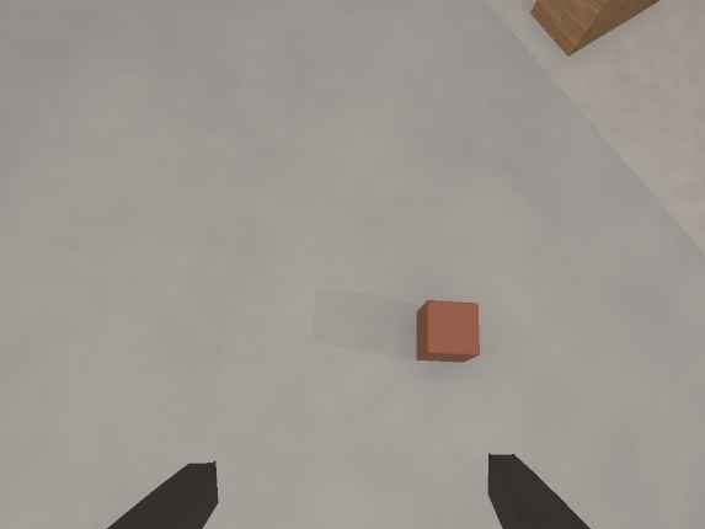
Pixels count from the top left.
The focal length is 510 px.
In the end effector frame, the vertical misalignment between the approach axis and the block located at column 447, row 331 is 24 millimetres up.
Compared with the jaws, the block located at column 447, row 331 is off to the right.
The horizontal offset in the image from the tool tip to pixel column 131, row 138 is 145 millimetres to the left.
The gripper, to aim squarely at pixel column 538, row 290, must move in the image up.
Along the gripper's pointing direction, the block located at column 447, row 331 lies ahead of the fingertips by 123 millimetres.
To center on pixel column 538, row 290, the arm must translate right.
Measured sideways from the fingers, the position of pixel column 541, row 126 is 128 millimetres to the right.
